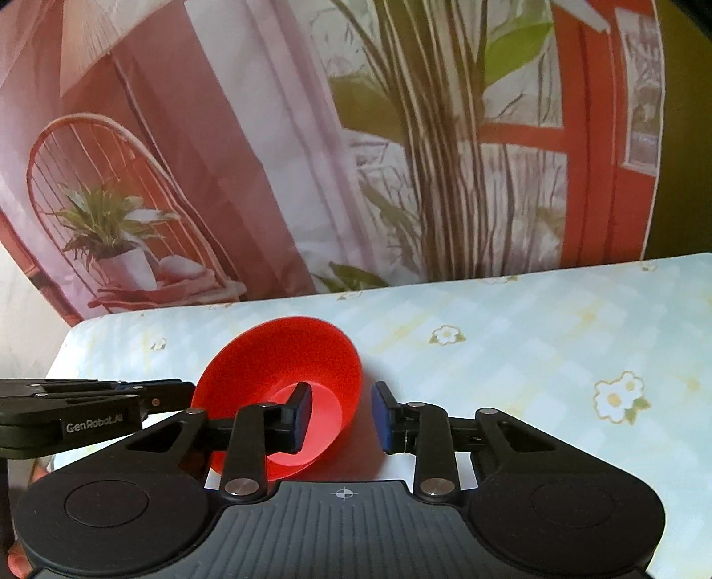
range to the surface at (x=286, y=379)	25.0 cm.
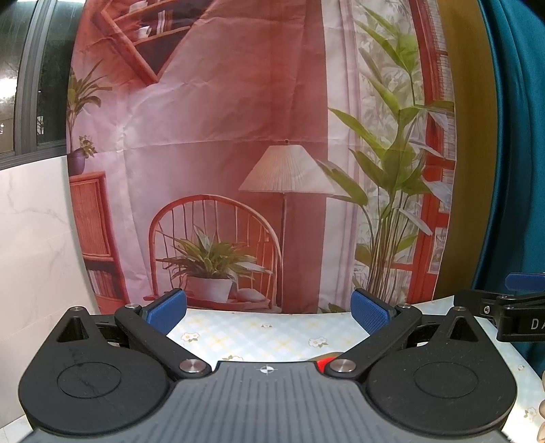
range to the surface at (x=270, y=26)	49.5 cm.
